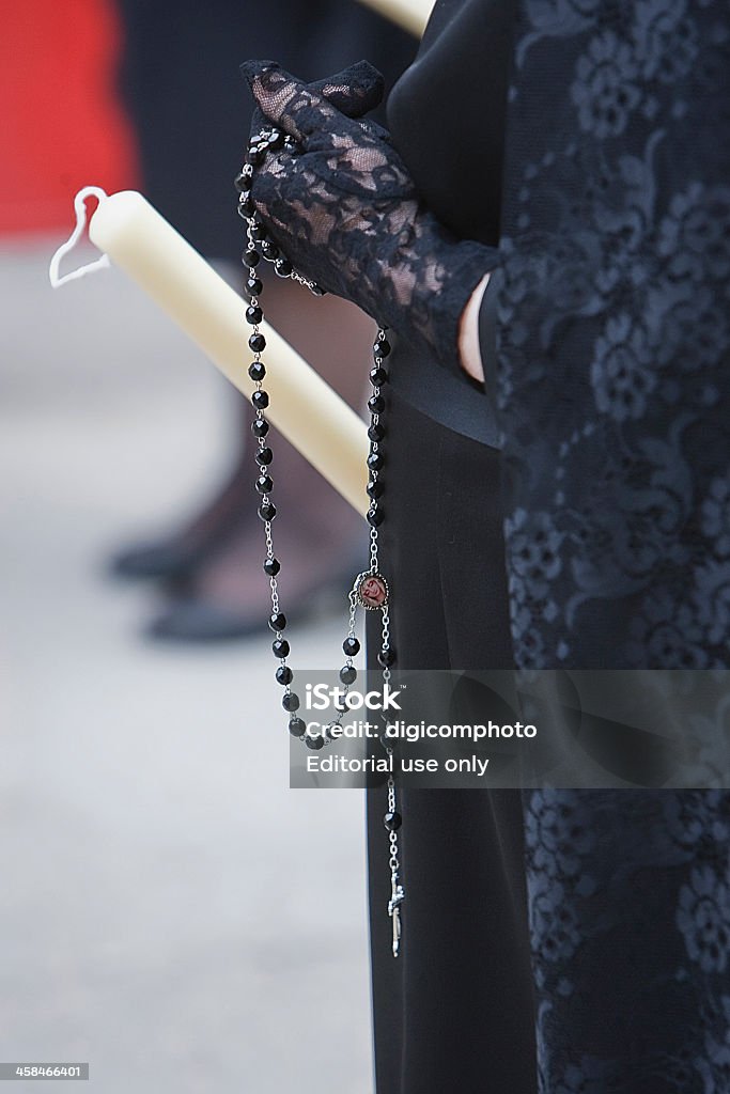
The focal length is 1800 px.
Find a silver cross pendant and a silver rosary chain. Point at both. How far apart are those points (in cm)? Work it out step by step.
Silver cross pendant: pixel (397, 912), depth ≈ 81.3 cm
Silver rosary chain: pixel (374, 537), depth ≈ 78.8 cm
Offset in the image plane ≈ 17.0 cm
Depth offset = 81.3 − 78.8 = 2.5 cm
Distance = √(offset in the image plane² + depth offset²) = √(17.0² + 2.5²) = 17.2 cm
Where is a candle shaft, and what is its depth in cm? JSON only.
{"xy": [231, 337], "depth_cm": 78.3}
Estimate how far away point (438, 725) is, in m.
0.77
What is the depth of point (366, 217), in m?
0.65
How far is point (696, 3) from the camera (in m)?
0.57
